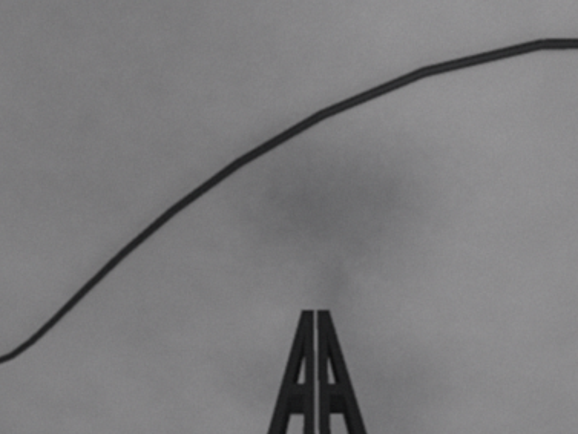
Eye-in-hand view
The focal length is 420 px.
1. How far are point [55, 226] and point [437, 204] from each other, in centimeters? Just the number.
13.8
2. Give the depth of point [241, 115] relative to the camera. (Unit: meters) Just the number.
0.130
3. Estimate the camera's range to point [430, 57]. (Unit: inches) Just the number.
4.6
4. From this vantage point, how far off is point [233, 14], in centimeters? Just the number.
11.3
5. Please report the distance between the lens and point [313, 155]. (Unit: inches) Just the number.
5.4
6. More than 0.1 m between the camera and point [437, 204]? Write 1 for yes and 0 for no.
1
